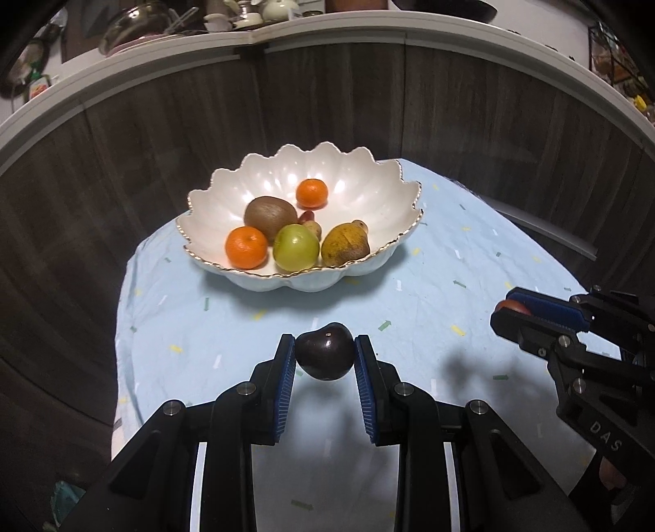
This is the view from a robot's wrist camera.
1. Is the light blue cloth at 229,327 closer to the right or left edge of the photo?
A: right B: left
B: left
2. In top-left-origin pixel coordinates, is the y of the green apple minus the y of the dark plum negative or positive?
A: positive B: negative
B: negative
